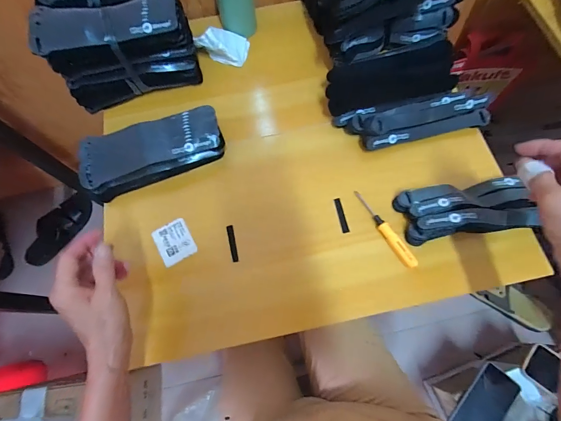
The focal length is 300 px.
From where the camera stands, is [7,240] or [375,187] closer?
[375,187]

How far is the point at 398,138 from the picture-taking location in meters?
0.46

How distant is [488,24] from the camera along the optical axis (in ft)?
2.44

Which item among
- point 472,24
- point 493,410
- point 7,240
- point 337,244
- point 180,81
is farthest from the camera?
point 7,240

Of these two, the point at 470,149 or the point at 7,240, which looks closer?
the point at 470,149

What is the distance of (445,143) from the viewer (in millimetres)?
466

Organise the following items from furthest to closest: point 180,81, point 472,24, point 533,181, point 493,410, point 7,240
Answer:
point 7,240 > point 472,24 > point 493,410 > point 180,81 > point 533,181

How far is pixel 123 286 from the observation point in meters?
0.41

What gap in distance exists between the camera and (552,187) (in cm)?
26.4

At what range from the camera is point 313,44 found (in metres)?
0.56

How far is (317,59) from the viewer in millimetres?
547

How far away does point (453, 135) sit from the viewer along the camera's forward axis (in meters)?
0.47

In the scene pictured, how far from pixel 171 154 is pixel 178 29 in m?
0.18

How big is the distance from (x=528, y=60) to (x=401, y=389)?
0.92m

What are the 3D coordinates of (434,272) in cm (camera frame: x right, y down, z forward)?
(20.0, 8.0, 39.1)

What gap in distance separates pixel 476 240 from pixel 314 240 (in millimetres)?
226

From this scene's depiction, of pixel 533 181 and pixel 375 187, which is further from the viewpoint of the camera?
pixel 375 187

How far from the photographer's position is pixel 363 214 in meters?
0.44

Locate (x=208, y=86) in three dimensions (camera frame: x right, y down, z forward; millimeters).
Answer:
(-129, -224, 543)

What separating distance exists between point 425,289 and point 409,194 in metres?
0.13

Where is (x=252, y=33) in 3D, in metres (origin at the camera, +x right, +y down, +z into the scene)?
(-0.053, -0.338, 0.576)

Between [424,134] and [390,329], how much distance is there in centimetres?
64.7

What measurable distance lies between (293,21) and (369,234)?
0.44 metres
